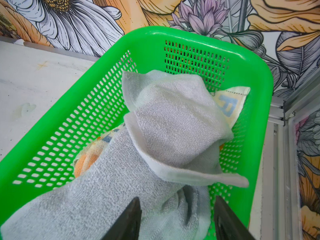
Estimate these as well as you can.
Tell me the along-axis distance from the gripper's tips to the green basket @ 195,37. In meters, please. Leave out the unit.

0.221

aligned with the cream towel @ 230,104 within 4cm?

no

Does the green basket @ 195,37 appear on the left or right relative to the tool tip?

right

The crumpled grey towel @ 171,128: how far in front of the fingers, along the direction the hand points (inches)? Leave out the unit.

3.1

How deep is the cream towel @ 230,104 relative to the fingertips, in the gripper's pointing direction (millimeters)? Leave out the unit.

175

